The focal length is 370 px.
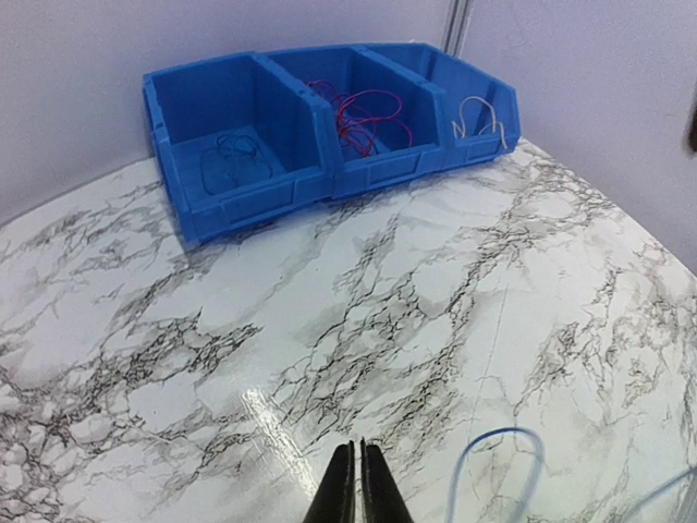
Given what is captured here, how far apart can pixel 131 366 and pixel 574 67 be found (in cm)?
74.1

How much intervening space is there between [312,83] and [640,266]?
0.532 meters

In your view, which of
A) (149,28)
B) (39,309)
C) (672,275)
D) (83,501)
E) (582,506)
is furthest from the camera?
(672,275)

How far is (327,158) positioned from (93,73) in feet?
1.072

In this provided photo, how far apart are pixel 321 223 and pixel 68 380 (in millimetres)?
288

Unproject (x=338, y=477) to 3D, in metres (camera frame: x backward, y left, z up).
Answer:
(-0.074, 0.004, -0.047)

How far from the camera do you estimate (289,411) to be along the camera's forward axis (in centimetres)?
25.0

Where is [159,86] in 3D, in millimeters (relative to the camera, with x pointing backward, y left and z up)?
(-377, 245, 228)

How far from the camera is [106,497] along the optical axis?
0.600 feet

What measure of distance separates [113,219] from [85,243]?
0.146 feet

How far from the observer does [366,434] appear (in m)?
0.244

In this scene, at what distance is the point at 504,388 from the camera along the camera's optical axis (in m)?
0.276

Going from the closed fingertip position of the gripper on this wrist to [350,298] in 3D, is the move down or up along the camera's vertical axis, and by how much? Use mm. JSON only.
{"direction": "up", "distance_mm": 28}

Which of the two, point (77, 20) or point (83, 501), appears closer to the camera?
point (83, 501)

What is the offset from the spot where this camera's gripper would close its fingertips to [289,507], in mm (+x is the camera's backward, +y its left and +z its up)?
(-111, 45, -103)

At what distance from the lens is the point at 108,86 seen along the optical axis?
0.354m

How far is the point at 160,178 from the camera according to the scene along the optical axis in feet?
1.339

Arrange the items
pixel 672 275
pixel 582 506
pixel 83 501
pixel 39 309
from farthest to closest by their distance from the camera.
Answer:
pixel 672 275 > pixel 39 309 > pixel 582 506 > pixel 83 501

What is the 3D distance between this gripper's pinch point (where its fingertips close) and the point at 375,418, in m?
0.169

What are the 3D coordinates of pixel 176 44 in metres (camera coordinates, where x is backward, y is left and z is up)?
(-0.376, 0.231, 0.290)

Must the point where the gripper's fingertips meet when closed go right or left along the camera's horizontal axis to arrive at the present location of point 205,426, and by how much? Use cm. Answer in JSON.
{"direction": "left", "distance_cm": 10.9}

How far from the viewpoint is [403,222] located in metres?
0.393

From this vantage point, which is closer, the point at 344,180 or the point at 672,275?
the point at 344,180

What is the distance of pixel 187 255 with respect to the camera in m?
0.333

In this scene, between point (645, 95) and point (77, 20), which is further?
point (645, 95)

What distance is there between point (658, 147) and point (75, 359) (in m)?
0.795

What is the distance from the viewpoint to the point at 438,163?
42.2 cm
